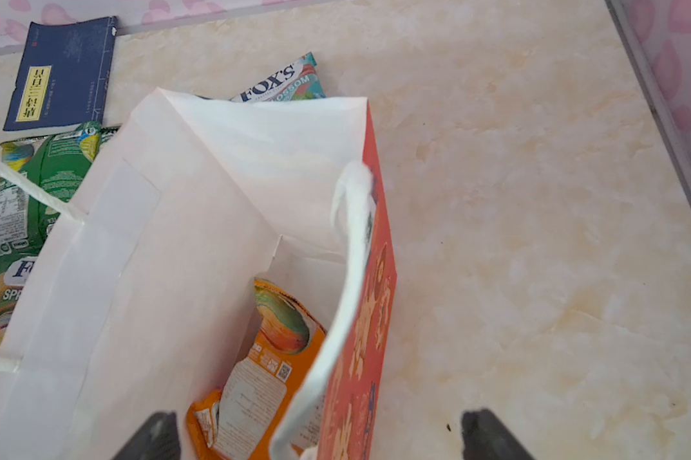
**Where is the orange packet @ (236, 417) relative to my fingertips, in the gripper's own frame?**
5.7 cm to the left / 20.3 cm down / 15.7 cm forward

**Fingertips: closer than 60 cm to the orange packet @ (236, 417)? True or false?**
True

